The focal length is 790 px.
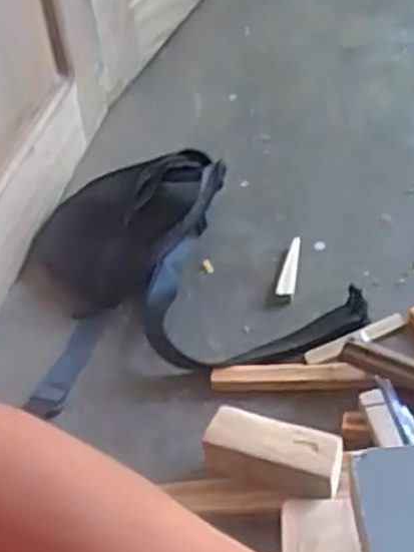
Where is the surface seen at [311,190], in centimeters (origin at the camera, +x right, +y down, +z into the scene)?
(12.1, -9.9, 89.5)

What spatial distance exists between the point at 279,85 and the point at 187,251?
0.34 meters

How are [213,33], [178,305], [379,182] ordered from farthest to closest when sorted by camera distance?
[213,33], [379,182], [178,305]

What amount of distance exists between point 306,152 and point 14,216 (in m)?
0.36

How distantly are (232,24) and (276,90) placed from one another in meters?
0.24

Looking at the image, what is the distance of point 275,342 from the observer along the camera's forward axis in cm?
72.5

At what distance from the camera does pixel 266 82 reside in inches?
41.26

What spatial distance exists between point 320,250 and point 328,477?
29.9 cm

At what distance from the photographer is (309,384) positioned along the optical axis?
0.69 metres

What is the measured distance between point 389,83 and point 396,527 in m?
0.78

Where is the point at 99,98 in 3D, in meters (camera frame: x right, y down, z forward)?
(-0.134, -0.225, 0.991)

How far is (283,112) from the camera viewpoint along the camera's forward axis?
3.315 feet

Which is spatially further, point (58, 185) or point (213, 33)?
point (213, 33)

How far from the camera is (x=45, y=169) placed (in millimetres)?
876

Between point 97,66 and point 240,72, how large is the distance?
7.93 inches

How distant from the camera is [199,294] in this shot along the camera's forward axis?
2.581 ft

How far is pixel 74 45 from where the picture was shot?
936 millimetres

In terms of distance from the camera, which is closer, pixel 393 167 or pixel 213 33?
pixel 393 167

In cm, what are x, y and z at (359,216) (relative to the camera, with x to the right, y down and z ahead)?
(16.8, -6.6, 85.2)

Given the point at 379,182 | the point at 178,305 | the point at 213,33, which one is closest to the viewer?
the point at 178,305

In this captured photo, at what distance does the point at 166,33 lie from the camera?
1.13 m

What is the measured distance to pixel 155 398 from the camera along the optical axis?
2.330 ft
